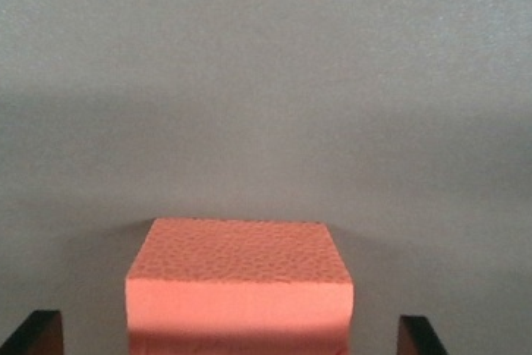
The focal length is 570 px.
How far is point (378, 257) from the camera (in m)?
0.203
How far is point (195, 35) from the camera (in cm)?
19.3
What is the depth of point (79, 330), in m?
0.204
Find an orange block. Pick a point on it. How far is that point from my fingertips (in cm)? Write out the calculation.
Where the fingertips would meet: pixel (231, 347), depth ≈ 16.4 cm
Orange block: pixel (241, 305), depth ≈ 14.2 cm
Ahead = object depth - fingertip depth = 14.2 - 16.4 = -2.2 cm
Right of the fingertips ≈ 0.4 cm
Down from the fingertips ≈ -1.9 cm
Total distance = √(ahead² + right² + down²) = √((-2.2)² + 0.4² + (-1.9)²) = 2.9 cm
